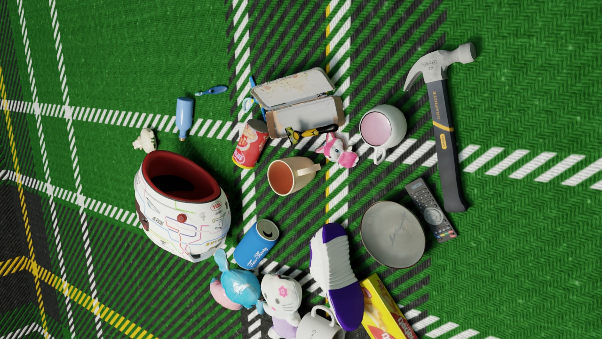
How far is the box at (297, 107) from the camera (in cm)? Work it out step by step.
Edge pixels: (265, 120), (340, 97)
Real size across the line of sight: about 18.5 cm
Apparent size = sqrt((340 - 265)^2 + (120 - 97)^2) = 78 px
Focal length: about 430 px
Distance from the camera = focal length * real size / apparent size = 430 * 18.5 / 78 = 102.0 cm
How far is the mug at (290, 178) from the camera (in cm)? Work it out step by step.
Edge pixels: (267, 168), (321, 168)
Real size across the line of sight: about 12.7 cm
Apparent size = 321 - 267 = 54 px
Distance from the camera = focal length * real size / apparent size = 430 * 12.7 / 54 = 101.1 cm
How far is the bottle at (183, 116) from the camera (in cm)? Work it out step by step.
Edge pixels: (186, 97), (182, 141)
Real size across the line of sight: about 13.4 cm
Apparent size = sqrt((186 - 182)^2 + (141 - 97)^2) = 44 px
Distance from the camera = focal length * real size / apparent size = 430 * 13.4 / 44 = 131.0 cm
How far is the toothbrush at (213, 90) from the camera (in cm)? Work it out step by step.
Edge pixels: (194, 95), (228, 87)
Real size across the line of sight: about 9.7 cm
Apparent size = sqrt((228 - 194)^2 + (95 - 87)^2) = 35 px
Distance from the camera = focal length * real size / apparent size = 430 * 9.7 / 35 = 119.2 cm
